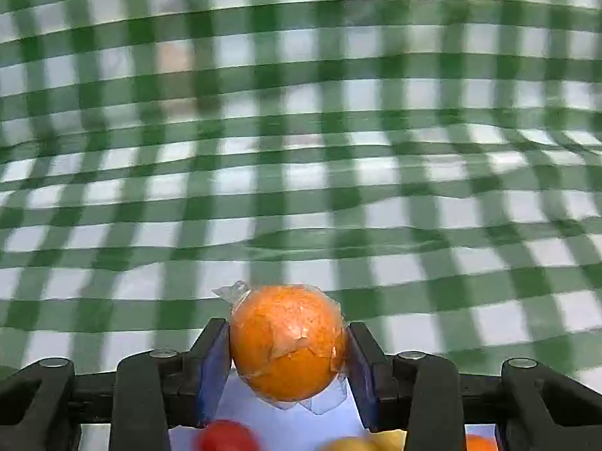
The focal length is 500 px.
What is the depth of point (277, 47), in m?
0.48
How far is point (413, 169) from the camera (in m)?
0.42
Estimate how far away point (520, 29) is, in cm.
46.8
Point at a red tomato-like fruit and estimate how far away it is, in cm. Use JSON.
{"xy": [224, 443], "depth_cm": 21.0}
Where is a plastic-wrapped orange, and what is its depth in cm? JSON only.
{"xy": [287, 332], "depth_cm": 12.5}
